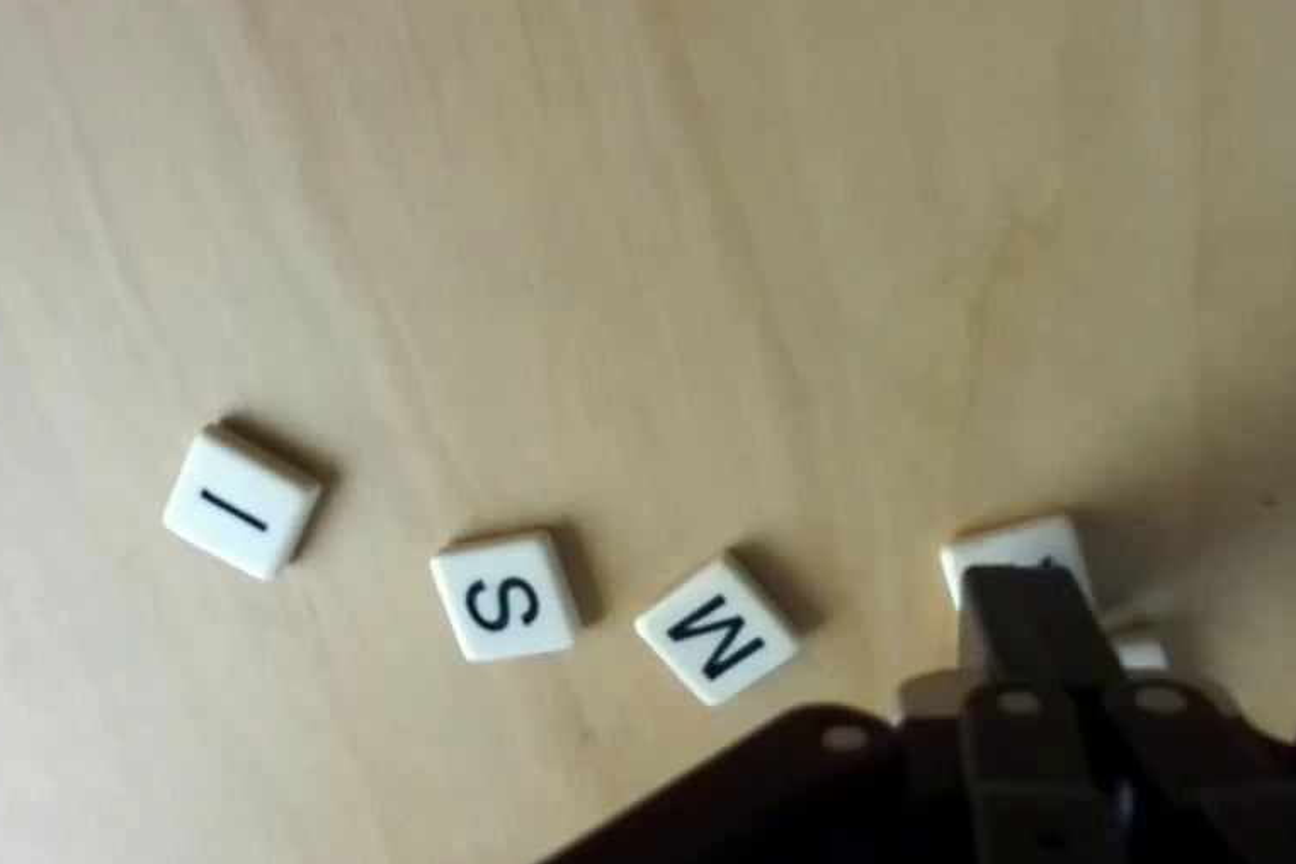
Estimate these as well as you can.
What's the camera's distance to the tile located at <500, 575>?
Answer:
0.182 metres
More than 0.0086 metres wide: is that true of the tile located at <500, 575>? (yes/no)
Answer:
Yes
